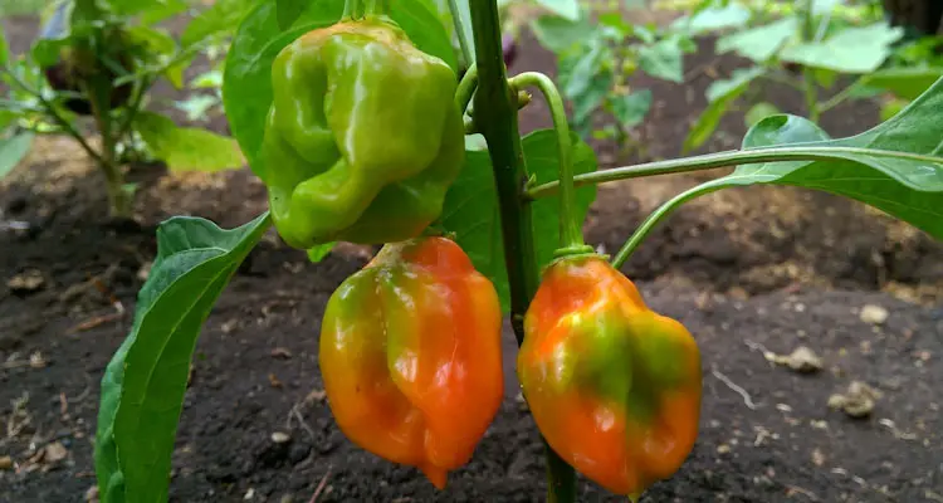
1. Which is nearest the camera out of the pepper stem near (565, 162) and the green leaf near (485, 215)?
the pepper stem
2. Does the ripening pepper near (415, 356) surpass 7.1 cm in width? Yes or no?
no
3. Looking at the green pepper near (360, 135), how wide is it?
4.2 cm
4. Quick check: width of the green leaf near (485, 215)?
4.2 cm
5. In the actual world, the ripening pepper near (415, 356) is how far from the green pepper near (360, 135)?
5.0 cm
